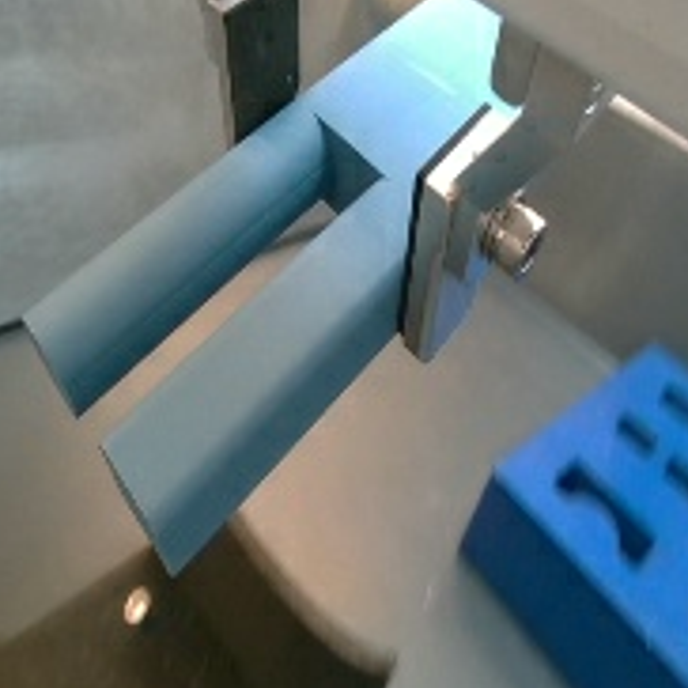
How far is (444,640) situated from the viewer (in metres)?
0.301

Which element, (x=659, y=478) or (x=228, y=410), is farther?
(x=659, y=478)

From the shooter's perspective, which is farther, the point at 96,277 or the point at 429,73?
the point at 429,73

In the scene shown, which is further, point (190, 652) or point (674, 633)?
point (674, 633)

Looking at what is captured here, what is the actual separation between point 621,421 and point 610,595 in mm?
132

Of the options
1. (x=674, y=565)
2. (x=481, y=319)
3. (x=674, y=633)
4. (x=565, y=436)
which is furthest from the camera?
(x=481, y=319)

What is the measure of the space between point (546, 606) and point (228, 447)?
24.4 centimetres

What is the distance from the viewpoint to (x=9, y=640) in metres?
0.229

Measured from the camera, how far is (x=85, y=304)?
0.132m

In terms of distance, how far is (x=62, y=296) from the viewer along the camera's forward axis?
0.132 metres

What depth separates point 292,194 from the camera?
0.154 m

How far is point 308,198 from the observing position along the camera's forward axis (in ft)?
0.519

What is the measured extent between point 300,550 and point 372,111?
0.662ft

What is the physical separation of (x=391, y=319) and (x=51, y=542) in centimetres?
21.1

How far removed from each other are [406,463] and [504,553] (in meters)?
0.079

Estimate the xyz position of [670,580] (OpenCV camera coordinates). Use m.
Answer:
(0.163, 0.088, 0.300)

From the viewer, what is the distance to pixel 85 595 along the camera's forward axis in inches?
9.88

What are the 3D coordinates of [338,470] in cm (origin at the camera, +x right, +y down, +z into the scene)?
(-0.4, 5.7, 35.5)

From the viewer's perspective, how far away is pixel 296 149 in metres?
0.153

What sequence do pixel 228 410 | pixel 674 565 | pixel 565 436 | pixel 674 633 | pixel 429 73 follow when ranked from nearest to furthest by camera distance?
1. pixel 228 410
2. pixel 429 73
3. pixel 674 633
4. pixel 674 565
5. pixel 565 436

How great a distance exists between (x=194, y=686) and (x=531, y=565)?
17.3cm

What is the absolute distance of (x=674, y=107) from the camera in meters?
0.066

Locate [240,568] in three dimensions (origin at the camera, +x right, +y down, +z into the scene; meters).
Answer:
(-0.042, 0.068, 0.236)
